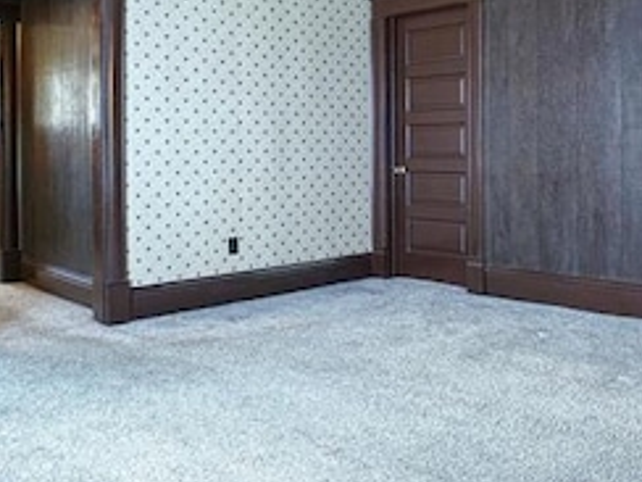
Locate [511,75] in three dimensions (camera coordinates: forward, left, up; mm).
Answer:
(5164, -1396, 1205)

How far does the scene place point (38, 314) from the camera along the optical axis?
5.36m

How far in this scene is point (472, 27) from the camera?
5412mm

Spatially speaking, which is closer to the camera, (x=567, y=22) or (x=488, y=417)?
(x=488, y=417)

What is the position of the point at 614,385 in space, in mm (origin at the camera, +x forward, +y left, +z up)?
(3283, -1333, -645)

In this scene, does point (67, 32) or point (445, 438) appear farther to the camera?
point (67, 32)

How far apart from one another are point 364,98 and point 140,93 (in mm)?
1987

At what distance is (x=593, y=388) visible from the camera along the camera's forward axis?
326 centimetres

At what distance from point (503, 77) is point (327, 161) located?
5.26 feet

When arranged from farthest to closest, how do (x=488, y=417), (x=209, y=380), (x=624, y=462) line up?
1. (x=209, y=380)
2. (x=488, y=417)
3. (x=624, y=462)

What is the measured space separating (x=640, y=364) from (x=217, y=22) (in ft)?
11.8

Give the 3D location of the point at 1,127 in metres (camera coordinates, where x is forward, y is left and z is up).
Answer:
(6.63, 2.60, 0.98)

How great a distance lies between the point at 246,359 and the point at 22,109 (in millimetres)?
3631

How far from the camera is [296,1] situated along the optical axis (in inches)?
225

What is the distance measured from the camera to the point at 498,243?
539 centimetres

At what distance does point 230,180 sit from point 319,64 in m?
1.23

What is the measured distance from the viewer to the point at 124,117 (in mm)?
4952

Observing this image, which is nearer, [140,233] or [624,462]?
[624,462]

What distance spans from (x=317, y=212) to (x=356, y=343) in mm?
1962

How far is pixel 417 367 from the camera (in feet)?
12.2

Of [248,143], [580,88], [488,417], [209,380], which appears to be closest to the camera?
[488,417]

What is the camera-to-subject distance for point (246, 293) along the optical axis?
560 centimetres

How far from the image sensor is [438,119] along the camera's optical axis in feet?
19.3
